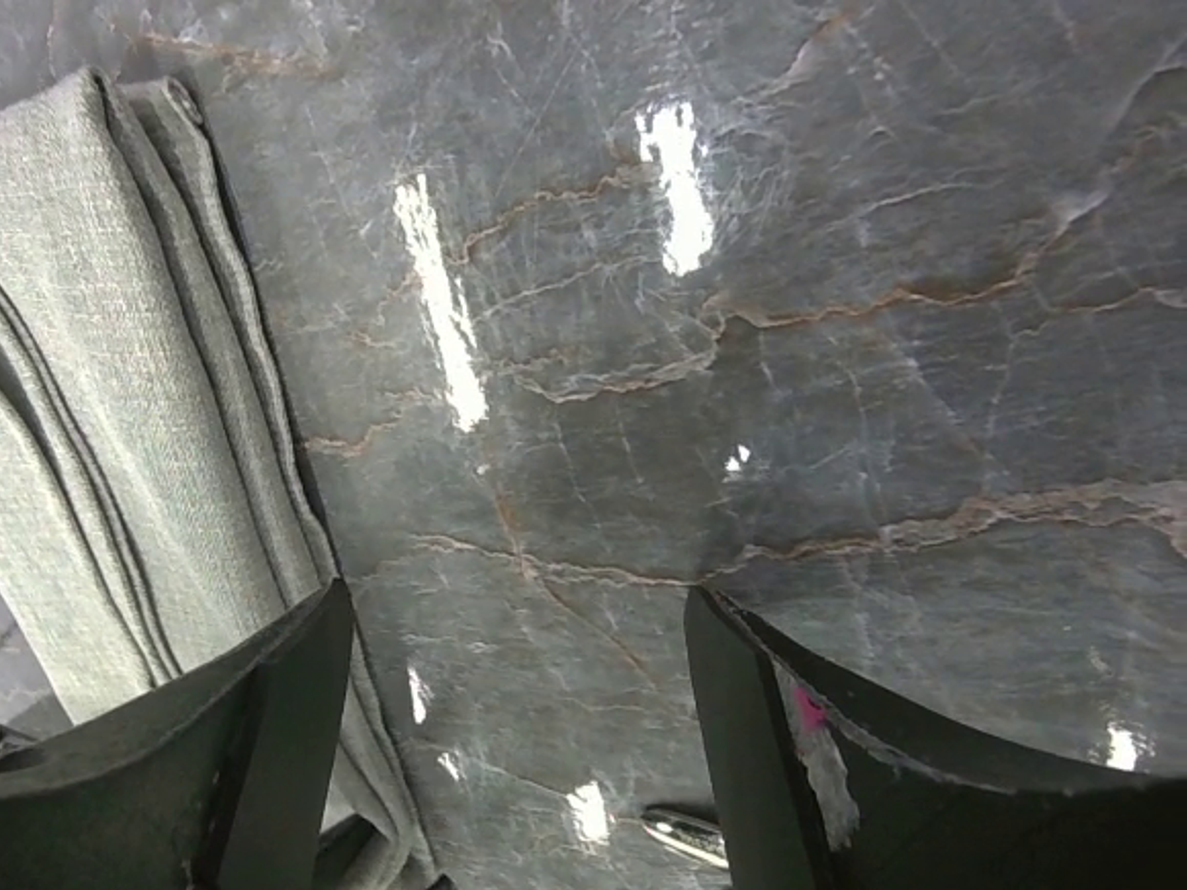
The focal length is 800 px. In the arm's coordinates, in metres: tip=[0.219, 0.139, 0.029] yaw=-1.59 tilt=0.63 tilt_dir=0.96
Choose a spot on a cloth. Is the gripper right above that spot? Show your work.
Cloth: pixel (78, 387)
Spot straight below the gripper: (568, 553)
Error right in the image ≈ -0.141 m
Error up in the image ≈ 0.011 m
Image right, in the arm's axes = (cos(yaw), sin(yaw)) = (cos(-1.59), sin(-1.59)) = (-0.019, -1.000)
Image up, in the arm's axes = (-sin(yaw), cos(yaw)) = (1.000, -0.019)
Move = error right * image right + error up * image up = -0.141 * (-0.019, -1.000) + 0.011 * (1.000, -0.019) = (0.014, 0.141) m
Goal = tip + move = (0.219, 0.139) + (0.014, 0.141) = (0.233, 0.280) m
Distance to move = sqrt(0.014^2 + 0.141^2) = 0.142 m
Lined up (within 0.02 m)? 0.142 >= 0.02, so no
